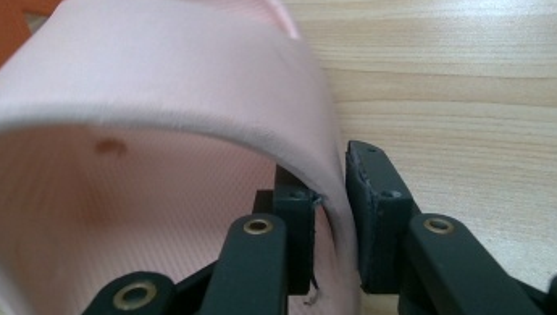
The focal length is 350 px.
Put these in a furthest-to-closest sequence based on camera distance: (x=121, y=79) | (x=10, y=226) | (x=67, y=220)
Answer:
1. (x=67, y=220)
2. (x=10, y=226)
3. (x=121, y=79)

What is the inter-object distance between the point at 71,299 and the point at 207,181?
6.9 centimetres

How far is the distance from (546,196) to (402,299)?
0.08 m

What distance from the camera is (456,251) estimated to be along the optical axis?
0.06 metres

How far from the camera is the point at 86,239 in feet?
0.46

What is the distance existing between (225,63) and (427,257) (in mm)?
60

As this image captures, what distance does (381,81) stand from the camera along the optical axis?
0.16 metres

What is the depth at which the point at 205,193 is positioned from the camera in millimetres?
168

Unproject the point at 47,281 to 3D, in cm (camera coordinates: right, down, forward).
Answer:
(-7.2, 3.9, 11.4)

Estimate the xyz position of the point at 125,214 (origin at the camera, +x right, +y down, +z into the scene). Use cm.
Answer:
(-6.7, 2.5, 15.8)

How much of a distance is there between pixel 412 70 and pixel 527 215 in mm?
75

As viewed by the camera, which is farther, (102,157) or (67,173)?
(102,157)

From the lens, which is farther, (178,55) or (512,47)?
(512,47)

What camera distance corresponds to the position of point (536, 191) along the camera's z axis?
0.12 metres

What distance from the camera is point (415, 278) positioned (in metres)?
0.07

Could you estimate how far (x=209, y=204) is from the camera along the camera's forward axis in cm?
16.6

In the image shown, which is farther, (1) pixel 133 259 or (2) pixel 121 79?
(1) pixel 133 259

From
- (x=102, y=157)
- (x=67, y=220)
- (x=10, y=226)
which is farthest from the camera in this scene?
(x=102, y=157)

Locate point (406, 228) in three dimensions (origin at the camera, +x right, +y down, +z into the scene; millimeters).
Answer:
(27, 15, 73)

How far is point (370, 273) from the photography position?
7.8cm

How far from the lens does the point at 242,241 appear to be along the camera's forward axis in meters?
0.07

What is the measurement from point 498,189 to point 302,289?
87mm

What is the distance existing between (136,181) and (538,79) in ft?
0.58
